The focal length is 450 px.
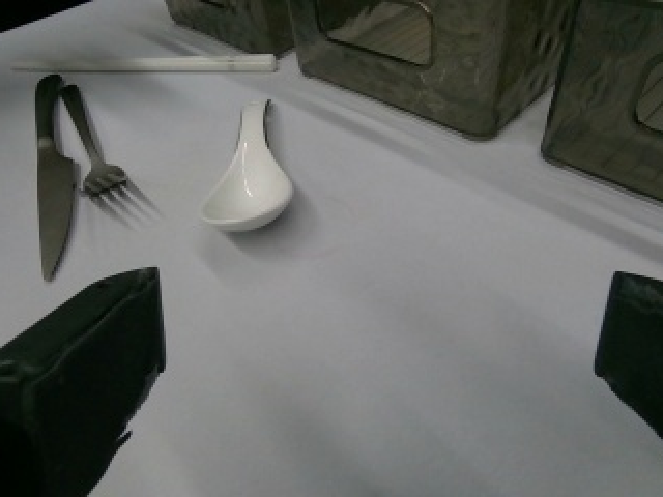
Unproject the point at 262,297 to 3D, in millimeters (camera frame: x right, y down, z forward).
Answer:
(-28, 20, 182)

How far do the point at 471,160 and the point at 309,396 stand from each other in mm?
136

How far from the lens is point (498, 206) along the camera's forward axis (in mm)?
195

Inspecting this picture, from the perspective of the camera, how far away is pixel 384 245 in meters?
0.190

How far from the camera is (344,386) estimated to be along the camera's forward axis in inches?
5.98

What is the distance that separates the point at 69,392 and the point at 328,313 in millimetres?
117

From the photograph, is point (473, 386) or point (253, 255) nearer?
point (473, 386)

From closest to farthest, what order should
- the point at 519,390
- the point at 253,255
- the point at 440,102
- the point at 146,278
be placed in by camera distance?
the point at 146,278 → the point at 519,390 → the point at 253,255 → the point at 440,102

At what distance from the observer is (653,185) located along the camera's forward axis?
0.182 metres

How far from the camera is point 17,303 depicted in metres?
0.201

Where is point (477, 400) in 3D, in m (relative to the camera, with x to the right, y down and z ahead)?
(0.046, 0.048, 0.142)

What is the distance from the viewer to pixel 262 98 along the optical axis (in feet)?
0.941

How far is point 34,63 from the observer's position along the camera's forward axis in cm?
38.4

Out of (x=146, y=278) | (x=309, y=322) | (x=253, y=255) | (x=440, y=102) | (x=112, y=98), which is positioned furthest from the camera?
(x=112, y=98)

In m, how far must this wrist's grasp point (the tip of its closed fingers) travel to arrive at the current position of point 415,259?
0.075

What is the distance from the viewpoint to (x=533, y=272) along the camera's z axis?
0.556ft

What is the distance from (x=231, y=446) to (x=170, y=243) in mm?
103

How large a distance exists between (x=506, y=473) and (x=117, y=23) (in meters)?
0.474

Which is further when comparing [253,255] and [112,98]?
[112,98]

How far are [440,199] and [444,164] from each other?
0.97 inches

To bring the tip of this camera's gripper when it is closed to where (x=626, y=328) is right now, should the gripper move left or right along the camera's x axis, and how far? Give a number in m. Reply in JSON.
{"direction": "right", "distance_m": 0.043}

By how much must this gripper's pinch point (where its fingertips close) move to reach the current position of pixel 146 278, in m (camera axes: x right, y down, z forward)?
(-0.043, -0.003, -0.030)

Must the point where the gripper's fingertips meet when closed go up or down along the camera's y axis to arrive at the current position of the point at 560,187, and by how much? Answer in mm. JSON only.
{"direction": "up", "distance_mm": 35}

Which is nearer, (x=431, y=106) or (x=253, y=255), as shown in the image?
(x=253, y=255)

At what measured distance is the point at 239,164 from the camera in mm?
228

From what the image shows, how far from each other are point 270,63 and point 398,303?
0.213 meters

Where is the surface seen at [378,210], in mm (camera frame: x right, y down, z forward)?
(21, -17, 204)
